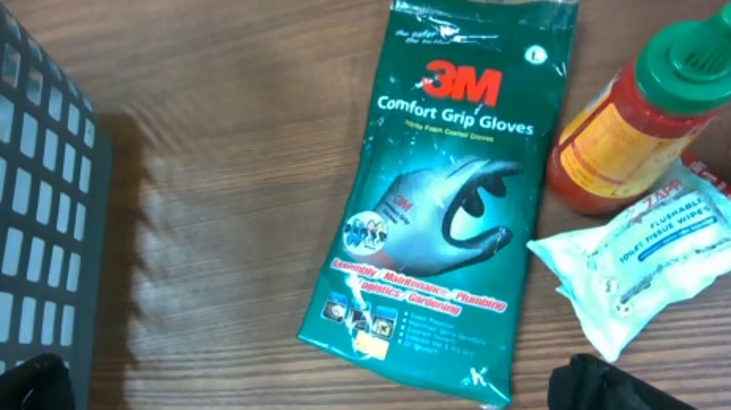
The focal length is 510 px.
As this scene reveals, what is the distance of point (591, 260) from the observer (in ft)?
1.069

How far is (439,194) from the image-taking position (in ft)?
1.186

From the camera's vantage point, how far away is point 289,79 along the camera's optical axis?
0.423 metres

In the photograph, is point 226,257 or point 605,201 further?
point 226,257

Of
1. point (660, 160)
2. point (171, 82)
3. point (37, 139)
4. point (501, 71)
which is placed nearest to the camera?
point (660, 160)

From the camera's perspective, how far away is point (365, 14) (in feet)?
1.423

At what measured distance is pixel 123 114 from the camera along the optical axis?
431mm

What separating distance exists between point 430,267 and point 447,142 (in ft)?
0.301

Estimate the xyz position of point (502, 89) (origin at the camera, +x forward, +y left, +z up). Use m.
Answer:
(0.383, -0.099, 0.085)

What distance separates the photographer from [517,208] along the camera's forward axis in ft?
1.165

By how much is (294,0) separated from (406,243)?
244 mm

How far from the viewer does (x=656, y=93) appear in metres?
0.236

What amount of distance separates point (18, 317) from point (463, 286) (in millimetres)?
271

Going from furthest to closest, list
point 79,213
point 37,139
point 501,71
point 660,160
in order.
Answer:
point 501,71, point 79,213, point 37,139, point 660,160

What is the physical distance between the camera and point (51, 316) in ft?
1.018

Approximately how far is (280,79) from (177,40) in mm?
110

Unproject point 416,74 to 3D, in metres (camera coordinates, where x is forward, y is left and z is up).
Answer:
(0.393, -0.038, 0.099)

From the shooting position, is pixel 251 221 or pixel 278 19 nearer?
pixel 251 221

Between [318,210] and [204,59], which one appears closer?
[318,210]

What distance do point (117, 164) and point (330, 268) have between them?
21.1cm

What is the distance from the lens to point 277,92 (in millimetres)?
420

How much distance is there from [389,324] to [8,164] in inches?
9.80

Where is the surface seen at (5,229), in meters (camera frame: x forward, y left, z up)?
(0.271, 0.203, -0.014)
